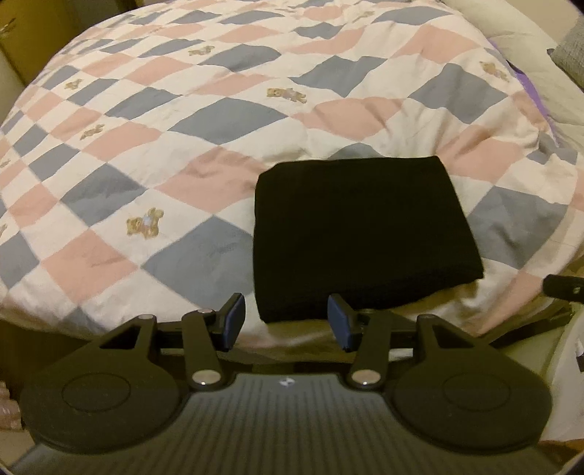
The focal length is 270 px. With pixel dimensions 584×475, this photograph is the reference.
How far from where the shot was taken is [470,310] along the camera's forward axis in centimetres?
31.8

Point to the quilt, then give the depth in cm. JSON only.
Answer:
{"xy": [189, 121], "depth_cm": 47.9}

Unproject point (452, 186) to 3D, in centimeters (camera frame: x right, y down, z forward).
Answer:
(24.3, -7.0, 34.5)

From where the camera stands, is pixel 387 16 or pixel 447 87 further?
pixel 387 16

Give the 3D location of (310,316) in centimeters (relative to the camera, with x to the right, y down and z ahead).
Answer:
(2.9, 10.2, 33.1)

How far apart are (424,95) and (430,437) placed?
1.714ft

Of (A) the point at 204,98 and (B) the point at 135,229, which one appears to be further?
(A) the point at 204,98

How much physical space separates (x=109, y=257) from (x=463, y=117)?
65.1 centimetres

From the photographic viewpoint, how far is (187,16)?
0.758 meters

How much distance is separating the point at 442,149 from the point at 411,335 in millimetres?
425

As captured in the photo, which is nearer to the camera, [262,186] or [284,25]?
[262,186]

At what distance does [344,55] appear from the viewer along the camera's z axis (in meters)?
0.532

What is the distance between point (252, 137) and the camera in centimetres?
45.2

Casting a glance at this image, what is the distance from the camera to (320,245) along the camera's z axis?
13.24 inches

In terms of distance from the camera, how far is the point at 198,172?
42.5 cm

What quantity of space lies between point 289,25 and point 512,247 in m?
0.815

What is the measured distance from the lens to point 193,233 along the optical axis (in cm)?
37.8

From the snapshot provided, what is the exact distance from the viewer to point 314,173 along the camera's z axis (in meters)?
0.364

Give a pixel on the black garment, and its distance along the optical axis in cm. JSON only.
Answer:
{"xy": [361, 234], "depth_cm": 33.4}
